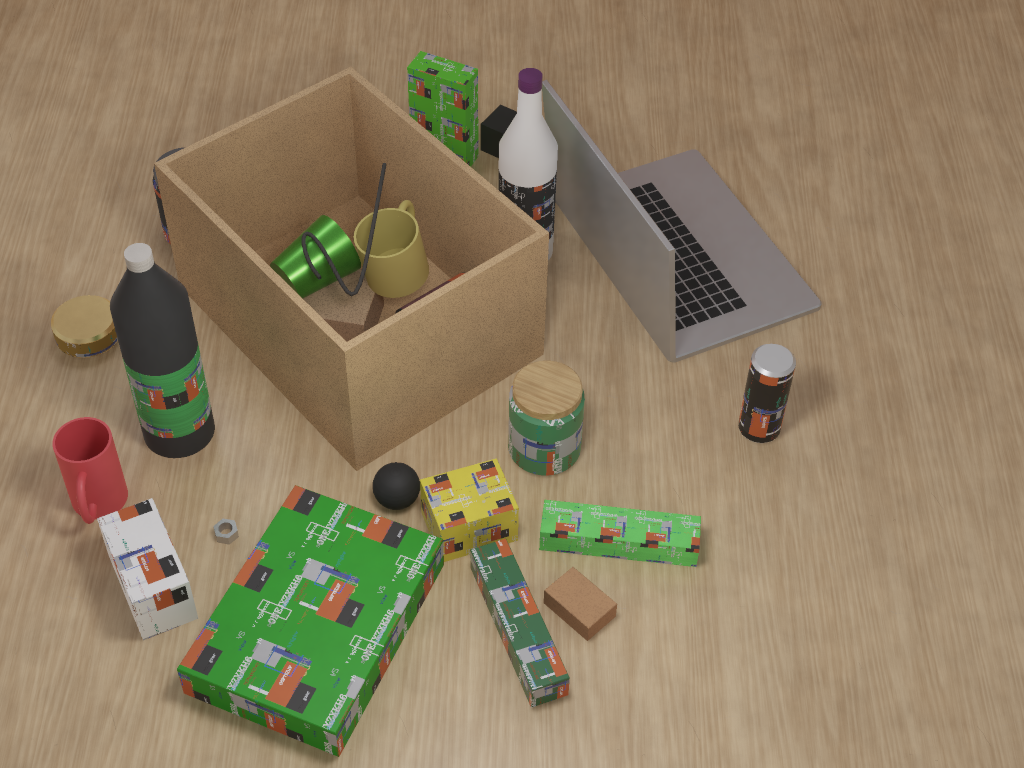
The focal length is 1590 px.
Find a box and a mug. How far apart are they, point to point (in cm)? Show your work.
Box: at (620, 533), depth ≈ 183.0 cm
Mug: at (94, 476), depth ≈ 181.9 cm
Gap across the image ≈ 60.8 cm
Depth gap = 183.0 - 181.9 = 1.1 cm
Distance = √(gap across the image² + depth gap²) = √(60.8² + 1.1²) = 60.8 cm
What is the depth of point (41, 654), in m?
1.76
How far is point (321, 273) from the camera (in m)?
2.00
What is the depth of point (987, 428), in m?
1.99
